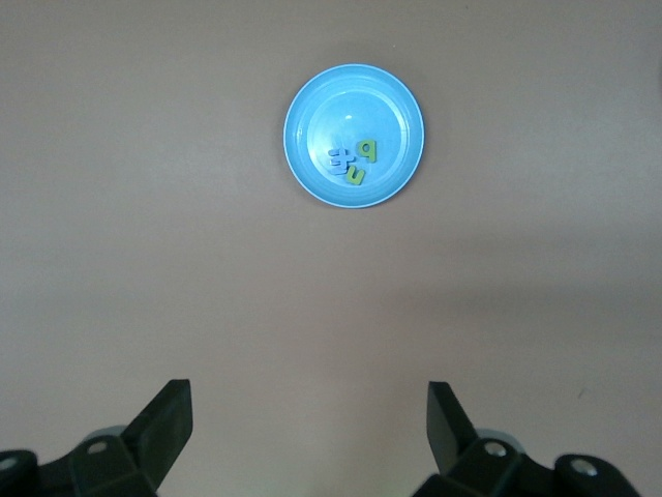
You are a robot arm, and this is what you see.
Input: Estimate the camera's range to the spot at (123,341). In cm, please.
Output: 66.1
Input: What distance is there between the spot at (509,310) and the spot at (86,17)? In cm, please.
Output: 77.2
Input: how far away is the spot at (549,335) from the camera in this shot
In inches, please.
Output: 24.2
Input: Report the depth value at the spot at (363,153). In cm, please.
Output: 58.6
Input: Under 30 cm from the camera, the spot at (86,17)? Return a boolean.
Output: False
